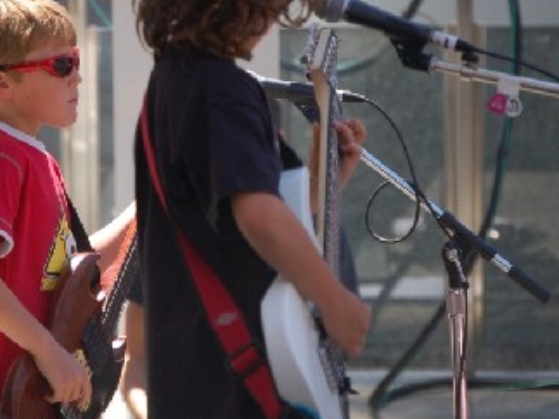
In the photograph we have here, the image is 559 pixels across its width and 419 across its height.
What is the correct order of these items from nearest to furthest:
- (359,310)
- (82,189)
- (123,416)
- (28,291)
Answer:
(359,310), (28,291), (123,416), (82,189)

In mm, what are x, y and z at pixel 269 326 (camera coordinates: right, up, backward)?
(-15, -171, -5344)

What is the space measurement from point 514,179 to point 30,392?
4955 mm

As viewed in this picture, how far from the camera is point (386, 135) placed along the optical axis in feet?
37.1

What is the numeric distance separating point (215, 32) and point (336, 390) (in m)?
0.61

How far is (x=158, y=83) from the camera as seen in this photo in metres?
5.62

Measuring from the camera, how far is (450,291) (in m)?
7.19

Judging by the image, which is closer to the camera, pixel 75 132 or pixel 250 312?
pixel 250 312

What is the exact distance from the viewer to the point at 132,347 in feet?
25.3

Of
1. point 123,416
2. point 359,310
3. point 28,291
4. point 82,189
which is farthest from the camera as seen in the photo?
point 82,189

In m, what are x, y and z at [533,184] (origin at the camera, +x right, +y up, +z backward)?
(0.80, 0.08, -11.45)

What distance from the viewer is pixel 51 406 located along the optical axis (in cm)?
668

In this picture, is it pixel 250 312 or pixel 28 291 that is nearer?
pixel 250 312

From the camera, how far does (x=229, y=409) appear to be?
5.45 m

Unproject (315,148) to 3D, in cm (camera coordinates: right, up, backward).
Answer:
(6, 10, -593)

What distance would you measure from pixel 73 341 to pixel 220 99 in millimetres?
1396

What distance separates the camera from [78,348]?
22.1ft

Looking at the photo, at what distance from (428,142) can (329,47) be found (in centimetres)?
529

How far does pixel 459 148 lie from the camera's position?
11155 mm

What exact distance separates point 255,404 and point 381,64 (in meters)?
5.87

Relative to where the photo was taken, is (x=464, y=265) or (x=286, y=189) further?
(x=464, y=265)

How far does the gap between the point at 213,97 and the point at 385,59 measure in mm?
5878

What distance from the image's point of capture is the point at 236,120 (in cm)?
536
